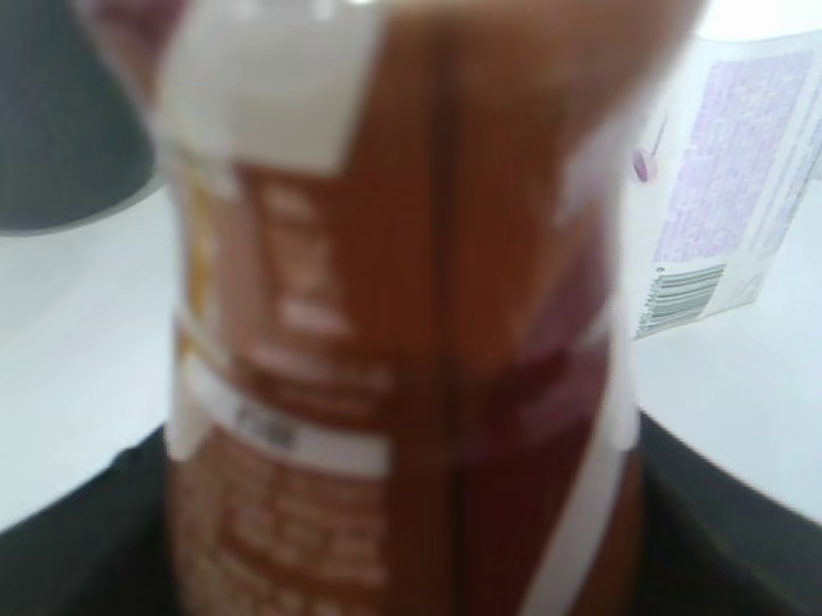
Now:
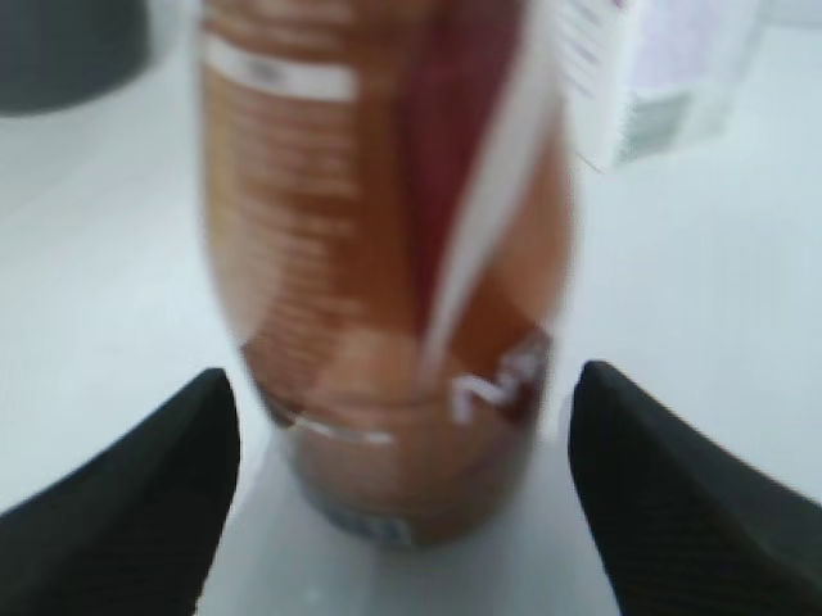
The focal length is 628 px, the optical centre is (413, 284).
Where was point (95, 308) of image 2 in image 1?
[60, 422]
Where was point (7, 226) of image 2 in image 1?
out of view
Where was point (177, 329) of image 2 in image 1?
hidden
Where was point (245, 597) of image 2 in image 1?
out of view
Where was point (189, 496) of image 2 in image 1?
on the gripper
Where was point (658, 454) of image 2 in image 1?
on the gripper
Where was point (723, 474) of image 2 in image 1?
on the gripper
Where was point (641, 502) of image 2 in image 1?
on the gripper
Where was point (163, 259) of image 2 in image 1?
[139, 363]
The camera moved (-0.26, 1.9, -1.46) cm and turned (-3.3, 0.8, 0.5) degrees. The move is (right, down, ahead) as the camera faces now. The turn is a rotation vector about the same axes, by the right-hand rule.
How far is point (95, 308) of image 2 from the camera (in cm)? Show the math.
Match in image 1: (60, 422)
Lens distortion: small
Without the rotation = (60, 422) rotated by (3.3, -0.8, -0.5) degrees = (53, 389)
Shift in y = 389 - 308 = 81 px
Pixels from centre = 389 - 284 = 105 px
Depth = (focal length × move down - pixels from centre × move ahead) / shift = (628 × 1.9 - 105 × (-1.46)) / 81 = (1193.2 - (-153.3)) / 81 = 1346.5 / 81 = 16.6 cm
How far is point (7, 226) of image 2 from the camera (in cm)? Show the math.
Match in image 1: out of view, so can't triangulate
Estimated depth ≈ 19.6 cm
